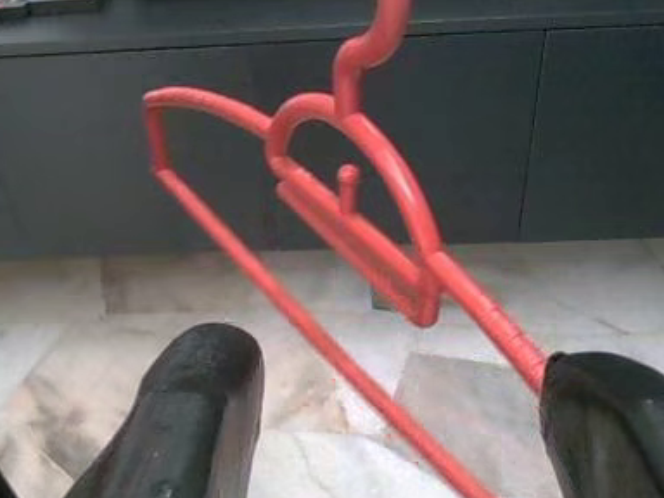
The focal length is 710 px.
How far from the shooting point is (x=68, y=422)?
1070mm

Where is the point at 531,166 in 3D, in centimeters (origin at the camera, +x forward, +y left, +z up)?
(94.9, -26.6, 10.9)

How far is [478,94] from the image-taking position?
35.11 inches

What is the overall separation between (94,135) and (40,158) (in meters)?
0.088

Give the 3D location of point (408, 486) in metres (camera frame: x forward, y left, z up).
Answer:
(0.942, -0.104, -0.323)

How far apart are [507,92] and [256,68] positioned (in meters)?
0.311

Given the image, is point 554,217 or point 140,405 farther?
point 554,217

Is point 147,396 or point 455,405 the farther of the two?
point 455,405

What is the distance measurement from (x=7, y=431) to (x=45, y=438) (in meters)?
0.066

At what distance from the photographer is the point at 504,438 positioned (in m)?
0.995

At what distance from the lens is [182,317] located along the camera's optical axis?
4.073ft

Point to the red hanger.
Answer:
(355, 244)

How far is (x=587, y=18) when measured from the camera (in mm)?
839

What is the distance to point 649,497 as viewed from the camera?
0.068 meters

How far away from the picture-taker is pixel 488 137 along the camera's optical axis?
925 millimetres

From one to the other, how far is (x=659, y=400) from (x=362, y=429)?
3.209 ft

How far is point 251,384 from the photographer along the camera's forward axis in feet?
0.300

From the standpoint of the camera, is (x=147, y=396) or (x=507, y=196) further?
(x=507, y=196)
